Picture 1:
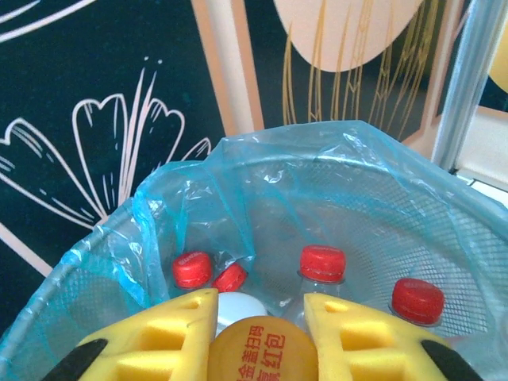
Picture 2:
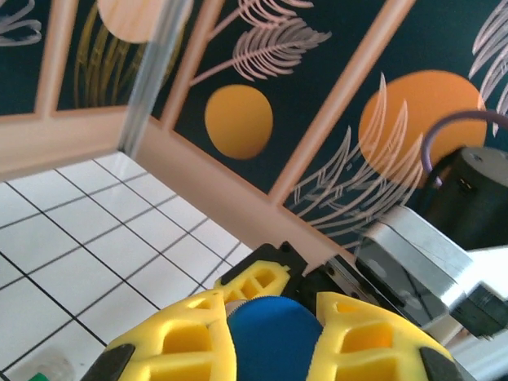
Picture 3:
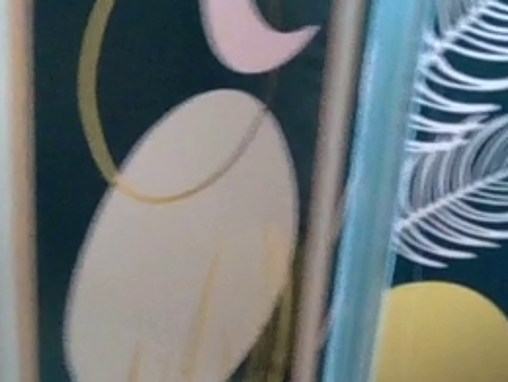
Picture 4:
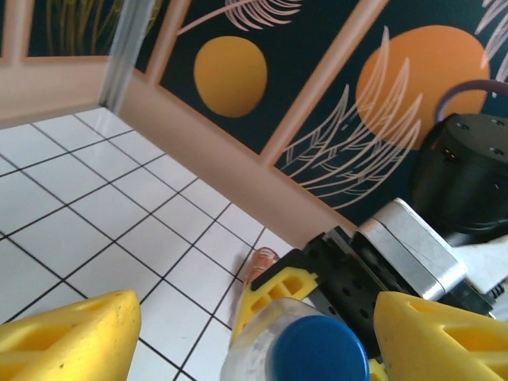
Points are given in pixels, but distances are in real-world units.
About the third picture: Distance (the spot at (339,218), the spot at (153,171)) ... 28.6 centimetres
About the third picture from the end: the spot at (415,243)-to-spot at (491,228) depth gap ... 5.4 centimetres
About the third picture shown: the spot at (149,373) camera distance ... 53.9 centimetres
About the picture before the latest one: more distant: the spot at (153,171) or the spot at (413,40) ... the spot at (413,40)
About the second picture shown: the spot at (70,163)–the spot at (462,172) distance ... 75.8 centimetres
